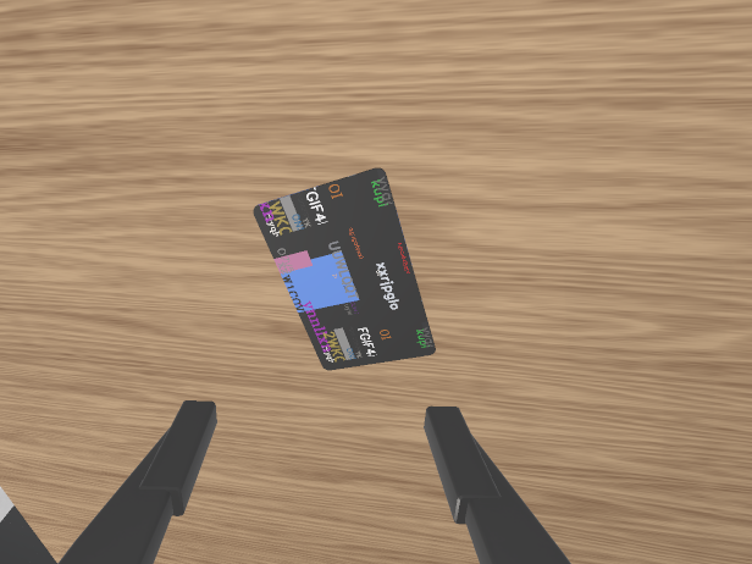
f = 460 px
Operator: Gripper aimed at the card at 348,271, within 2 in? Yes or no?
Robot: Yes
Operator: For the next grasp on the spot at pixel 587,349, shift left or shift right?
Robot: Right
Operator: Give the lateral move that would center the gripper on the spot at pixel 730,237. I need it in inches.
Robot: 5.3 in to the right
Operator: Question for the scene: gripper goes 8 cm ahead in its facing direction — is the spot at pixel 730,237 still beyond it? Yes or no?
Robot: No
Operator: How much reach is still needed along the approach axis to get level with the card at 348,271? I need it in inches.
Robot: 2.4 in
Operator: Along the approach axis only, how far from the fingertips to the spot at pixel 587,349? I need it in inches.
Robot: 1.9 in
